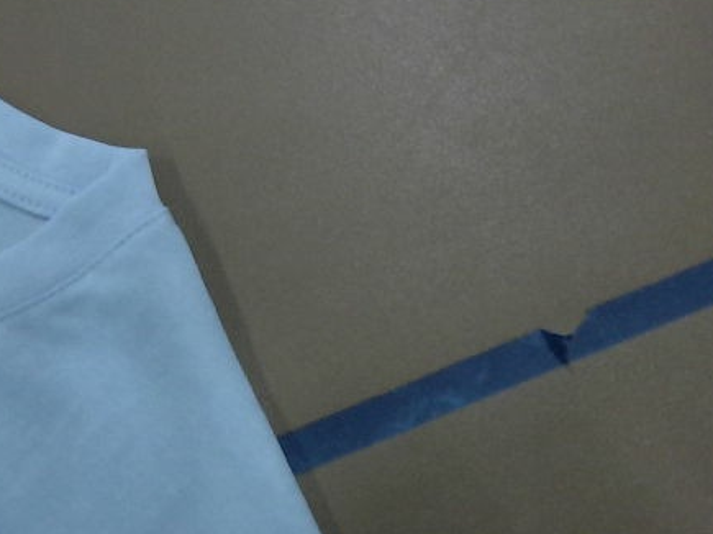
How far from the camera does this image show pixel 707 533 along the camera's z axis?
160 millimetres

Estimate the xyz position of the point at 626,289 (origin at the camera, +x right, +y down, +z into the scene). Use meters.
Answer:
(0.063, 0.005, 0.179)

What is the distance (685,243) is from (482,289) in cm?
4.8

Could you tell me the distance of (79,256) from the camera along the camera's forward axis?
192mm

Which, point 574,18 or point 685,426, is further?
point 574,18

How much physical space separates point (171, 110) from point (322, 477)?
0.353 feet

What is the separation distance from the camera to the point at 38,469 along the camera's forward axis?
6.92 inches

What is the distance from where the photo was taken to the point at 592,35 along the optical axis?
20.4 cm

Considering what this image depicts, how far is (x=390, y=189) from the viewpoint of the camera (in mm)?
194

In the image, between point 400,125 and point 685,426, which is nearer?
point 685,426

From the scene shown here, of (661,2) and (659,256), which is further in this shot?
(661,2)

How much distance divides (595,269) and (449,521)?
6.8cm

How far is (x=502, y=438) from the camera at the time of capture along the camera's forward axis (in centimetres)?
17.0

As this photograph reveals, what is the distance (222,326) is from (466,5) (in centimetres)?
11.0

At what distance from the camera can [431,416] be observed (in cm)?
17.3

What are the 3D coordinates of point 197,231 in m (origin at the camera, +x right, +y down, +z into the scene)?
(-0.041, -0.009, 0.196)

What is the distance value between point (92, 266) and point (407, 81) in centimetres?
9.6

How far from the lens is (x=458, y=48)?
0.21 m

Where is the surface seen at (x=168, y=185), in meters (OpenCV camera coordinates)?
(-0.050, -0.022, 0.201)

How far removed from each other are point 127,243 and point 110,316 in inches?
0.75

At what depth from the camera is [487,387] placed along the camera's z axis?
175mm
